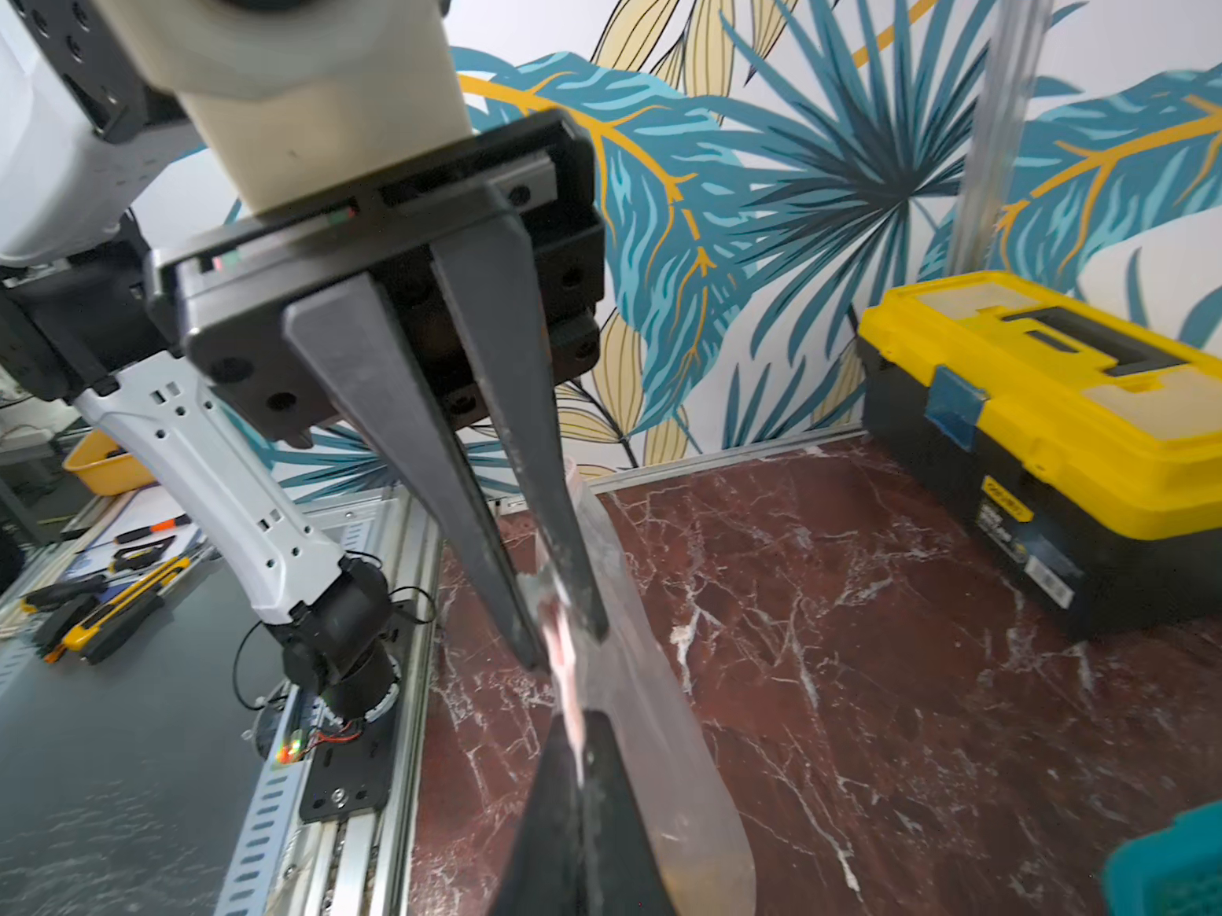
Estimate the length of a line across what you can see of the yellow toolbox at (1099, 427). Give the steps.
True size ~ 23.5 cm
Opposite edges: (1035, 585), (1141, 326)
Size in pixels = sqrt((1141 - 1035)**2 + (585 - 326)**2) = 280 px
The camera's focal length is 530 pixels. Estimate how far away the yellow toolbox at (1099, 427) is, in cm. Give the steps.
Distance from the camera = focal length * true size / size in pixels = 530 * 23.5 / 280 = 44.5 cm
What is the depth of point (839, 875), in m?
0.35
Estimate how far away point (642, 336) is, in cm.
69.5
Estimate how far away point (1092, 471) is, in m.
0.38
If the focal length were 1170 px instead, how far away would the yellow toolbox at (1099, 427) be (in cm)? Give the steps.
Distance from the camera = focal length * true size / size in pixels = 1170 * 23.5 / 280 = 98.2 cm
